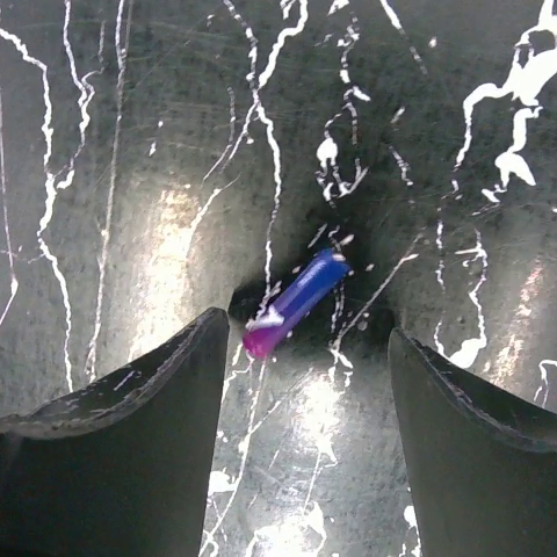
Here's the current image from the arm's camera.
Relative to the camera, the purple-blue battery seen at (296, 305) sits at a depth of 15 centimeters.
